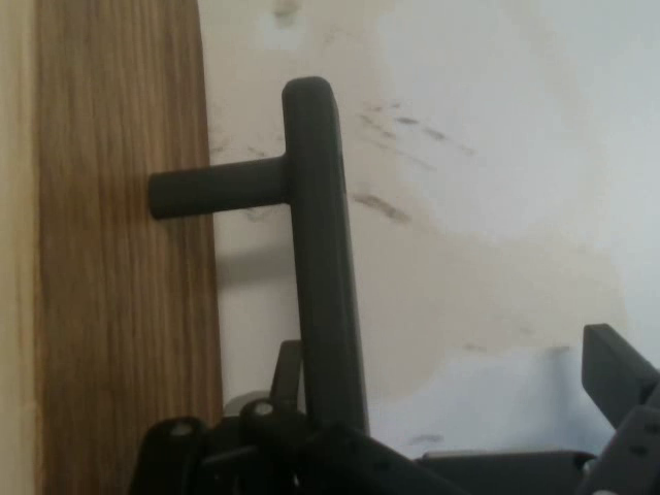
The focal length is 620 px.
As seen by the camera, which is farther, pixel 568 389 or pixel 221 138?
pixel 221 138

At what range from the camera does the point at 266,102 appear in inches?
9.86

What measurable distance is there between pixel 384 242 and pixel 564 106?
3.23 inches

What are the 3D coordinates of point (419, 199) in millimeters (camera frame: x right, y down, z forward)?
(33, -18, 232)

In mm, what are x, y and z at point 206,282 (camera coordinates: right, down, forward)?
(-45, 13, 225)

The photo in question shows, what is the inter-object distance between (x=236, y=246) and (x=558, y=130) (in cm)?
12.7

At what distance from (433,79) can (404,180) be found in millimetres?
41

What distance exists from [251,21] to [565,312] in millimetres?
167

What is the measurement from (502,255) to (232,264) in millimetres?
101

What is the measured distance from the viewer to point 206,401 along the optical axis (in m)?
0.208

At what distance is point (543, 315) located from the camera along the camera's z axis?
0.713ft

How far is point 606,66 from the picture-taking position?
229 millimetres

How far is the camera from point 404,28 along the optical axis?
0.246m

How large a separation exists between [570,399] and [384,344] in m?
0.065

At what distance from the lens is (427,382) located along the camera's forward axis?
22.0cm

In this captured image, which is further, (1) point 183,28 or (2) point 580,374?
(1) point 183,28

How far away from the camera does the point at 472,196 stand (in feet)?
0.751

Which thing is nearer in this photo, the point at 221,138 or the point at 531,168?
the point at 531,168

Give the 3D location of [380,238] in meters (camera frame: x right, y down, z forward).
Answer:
(0.018, -0.003, 0.232)

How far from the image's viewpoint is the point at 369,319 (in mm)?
228

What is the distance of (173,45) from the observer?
219 mm
